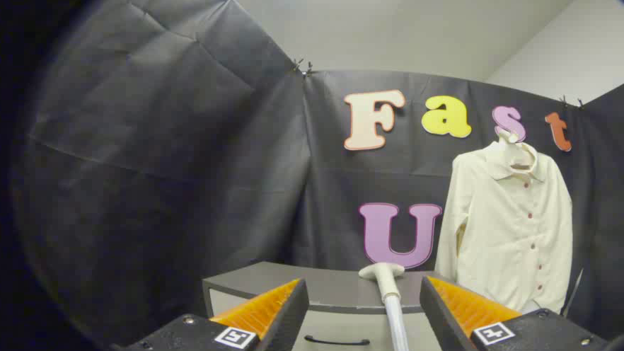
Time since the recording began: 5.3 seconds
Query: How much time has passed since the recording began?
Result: 5.3 seconds
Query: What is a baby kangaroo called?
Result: A joey
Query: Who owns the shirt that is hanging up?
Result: The photo can't tell me who owns it.
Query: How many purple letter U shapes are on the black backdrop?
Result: There is one purple letter U.
Query: Say the depth of the grey worktop at pixel (278,280). Use centimeters.
Result: about 45.9 cm
Query: How far is the cream shirt at pixel (513,230) from me, looking through this camera? Use centimeters.
Result: about 39.6 cm
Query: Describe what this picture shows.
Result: A gripper with orange pads faces a grey-topped cabinet with a pale handheld tool on it, while a cream shirt and colourful letters hang against a black backdrop.
